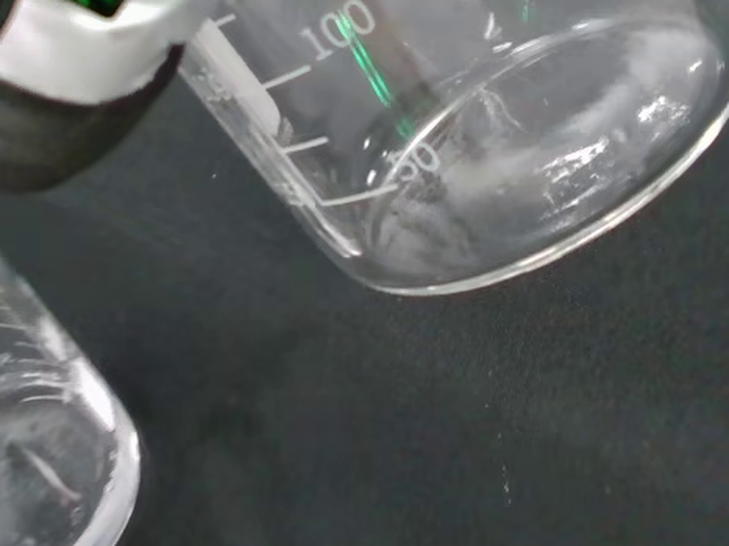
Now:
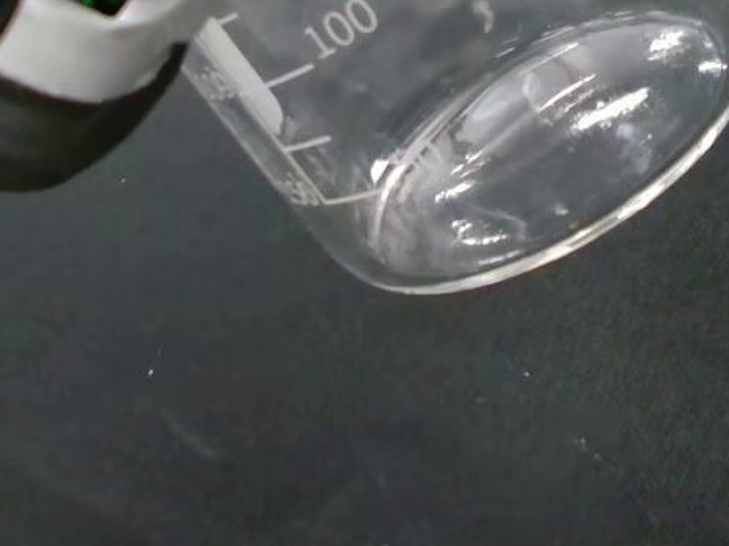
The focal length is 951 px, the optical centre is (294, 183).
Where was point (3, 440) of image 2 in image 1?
[99, 211]
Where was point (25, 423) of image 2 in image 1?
[115, 200]
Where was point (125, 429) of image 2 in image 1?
[201, 211]
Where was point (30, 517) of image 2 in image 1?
[135, 265]
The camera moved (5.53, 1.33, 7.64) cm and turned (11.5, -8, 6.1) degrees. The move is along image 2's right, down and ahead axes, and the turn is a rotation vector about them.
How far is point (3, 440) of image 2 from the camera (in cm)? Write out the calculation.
In image 1: (99, 211)
Lens distortion: small
Corrected for the turn = (99, 211) rotated by (-11.5, 8, -6.1) degrees = (245, 417)
Shift in x = 245 - 3 = 242 px
Pixels from centre = 245 - 294 = -49 px
Depth = (focal length · move right - pixels from centre · move ahead) / shift = (951 · 5.53 - (-49) · 7.64) / 242 = (5259.03 - (-374.36)) / 242 = 5633.39 / 242 = 23.3 cm
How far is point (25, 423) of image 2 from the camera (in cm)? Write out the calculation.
In image 1: (115, 200)
Lens distortion: small
Corrected for the turn = (115, 200) rotated by (-11.5, 8, -6.1) degrees = (260, 405)
Shift in x = 260 - 25 = 235 px
Pixels from centre = 260 - 294 = -34 px
Depth = (focal length · move right - pixels from centre · move ahead) / shift = (951 · 5.53 - (-34) · 7.64) / 235 = (5259.03 - (-259.76)) / 235 = 5518.79 / 235 = 23.5 cm
